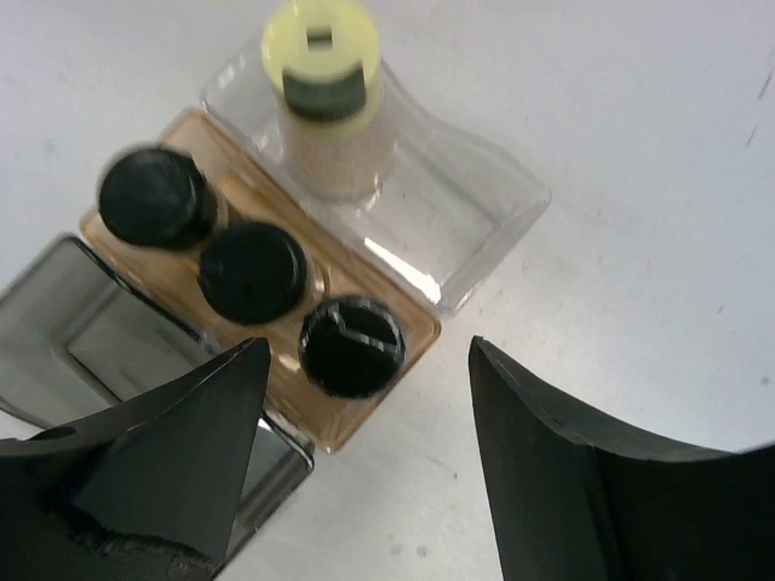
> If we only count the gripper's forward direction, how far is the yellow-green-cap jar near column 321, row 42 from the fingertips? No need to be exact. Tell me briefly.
Still 11 centimeters.
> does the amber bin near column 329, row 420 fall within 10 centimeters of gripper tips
yes
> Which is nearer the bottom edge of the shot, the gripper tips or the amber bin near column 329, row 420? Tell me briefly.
The amber bin near column 329, row 420 is nearer the bottom of the shot than the gripper tips.
